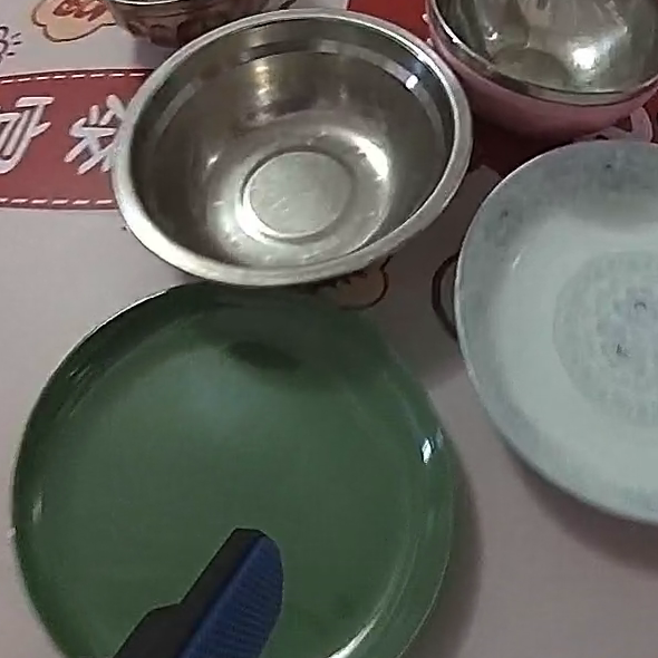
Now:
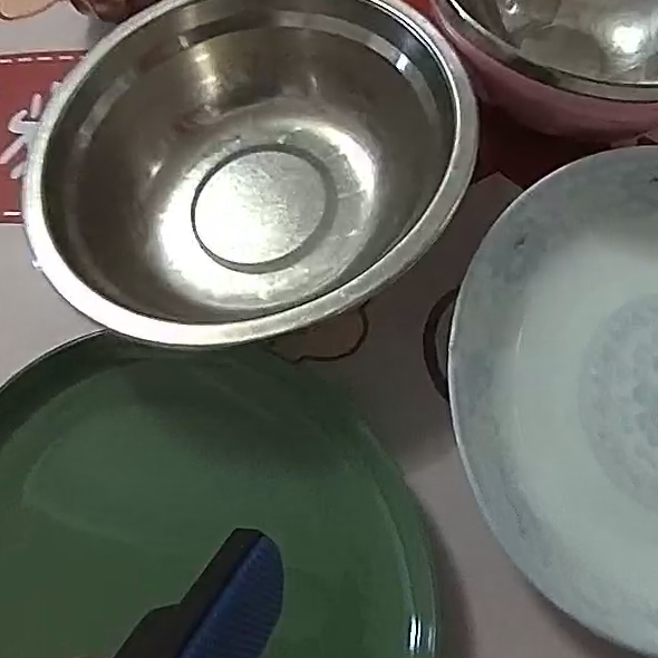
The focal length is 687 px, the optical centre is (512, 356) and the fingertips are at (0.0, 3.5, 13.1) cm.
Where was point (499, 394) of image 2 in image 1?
[494, 328]
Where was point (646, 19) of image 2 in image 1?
[599, 41]
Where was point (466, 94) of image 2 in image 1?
[462, 103]
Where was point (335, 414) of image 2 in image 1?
[367, 345]
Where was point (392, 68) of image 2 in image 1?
[401, 85]
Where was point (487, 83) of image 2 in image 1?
[476, 94]
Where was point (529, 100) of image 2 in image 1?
[509, 107]
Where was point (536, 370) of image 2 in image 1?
[521, 311]
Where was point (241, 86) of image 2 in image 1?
[280, 99]
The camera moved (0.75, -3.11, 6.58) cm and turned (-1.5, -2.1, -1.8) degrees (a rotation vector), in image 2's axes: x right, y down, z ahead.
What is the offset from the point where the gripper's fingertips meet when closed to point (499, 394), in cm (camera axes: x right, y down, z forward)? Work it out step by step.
In image 1: (494, 328)
Lens distortion: small
With the camera's turn undone = (494, 328) rotated by (1.5, 2.1, 1.8) degrees = (520, 310)
Shift in y = 310 - 394 = -84 px
Pixels from centre = 310 - 356 = -46 px
Depth = (focal length × move down - pixels from centre × move ahead) / shift = (687 × (-3.11) - (-46) × 6.58) / (-84) = (-2136.57 - (-302.68)) / (-84) = -1833.89 / (-84) = 21.8 cm
Right of the camera = (x - centre x) × depth / focal length = (499 - 512) × 21.8 / 687 = -0.4 cm
Down from the camera = (y - centre y) × depth / focal length = (394 - 356) × 21.8 / 687 = 1.2 cm
Offset = (right, down, depth) - fingertips = (-0.4, 1.2, 21.8) - (0.0, 3.5, 13.1) = (-0.4, -2.3, 8.7) cm
Between the fingers? no
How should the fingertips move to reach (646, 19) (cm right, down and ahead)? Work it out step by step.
In image 1: (599, 41)
Lens distortion: too large to triangulate
Depth by eye ≈ 24.5 cm
Right of the camera ≈ 5.3 cm
Down from the camera ≈ -13.4 cm
Offset = (right, down, depth) - fingertips = (5.3, -13.4, 24.5) - (0.0, 3.5, 13.1) = (5.3, -16.9, 11.4) cm
Between the fingers? no
